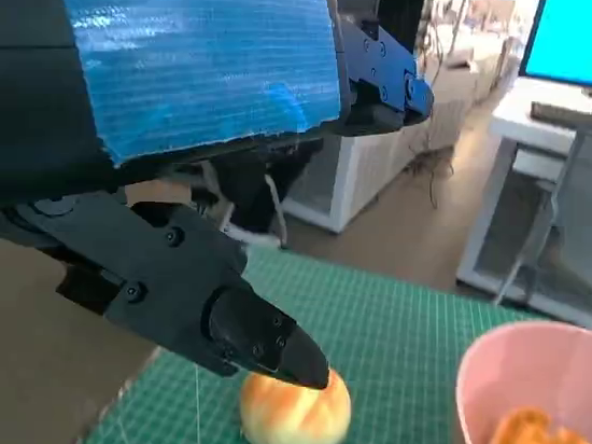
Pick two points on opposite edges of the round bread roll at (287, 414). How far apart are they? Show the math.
Physical size: about 7.4 cm
Edges: (241, 417), (350, 410)
Size in pixels = sqrt((350 - 241)^2 + (417 - 410)^2) = 109 px
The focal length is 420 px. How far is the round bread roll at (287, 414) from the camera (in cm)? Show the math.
Depth = focal length * physical size / size in pixels = 420 * 7.4 / 109 = 28.5 cm
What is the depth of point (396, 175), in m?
2.36
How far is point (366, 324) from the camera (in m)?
0.42
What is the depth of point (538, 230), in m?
1.00
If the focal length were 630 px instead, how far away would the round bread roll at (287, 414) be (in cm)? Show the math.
Depth = focal length * physical size / size in pixels = 630 * 7.4 / 109 = 42.8 cm
